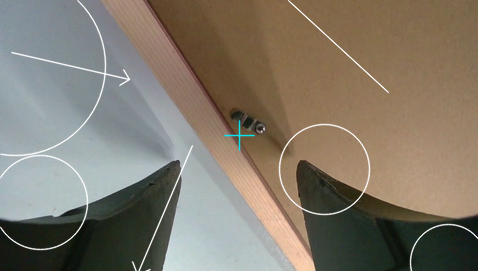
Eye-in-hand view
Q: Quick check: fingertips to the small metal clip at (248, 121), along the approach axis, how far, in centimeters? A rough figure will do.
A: For the fingertips to be even with the small metal clip at (248, 121), the arm must advance 2 centimeters.
